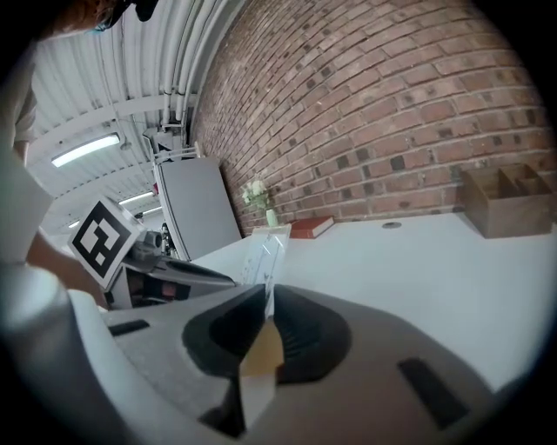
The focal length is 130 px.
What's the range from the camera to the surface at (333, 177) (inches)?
18.2 inches
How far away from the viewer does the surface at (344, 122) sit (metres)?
0.354 metres
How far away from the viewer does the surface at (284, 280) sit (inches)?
10.4 inches
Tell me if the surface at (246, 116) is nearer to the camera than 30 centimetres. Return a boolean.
False
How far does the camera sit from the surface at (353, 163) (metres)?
0.388 metres
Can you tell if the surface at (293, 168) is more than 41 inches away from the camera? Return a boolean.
False
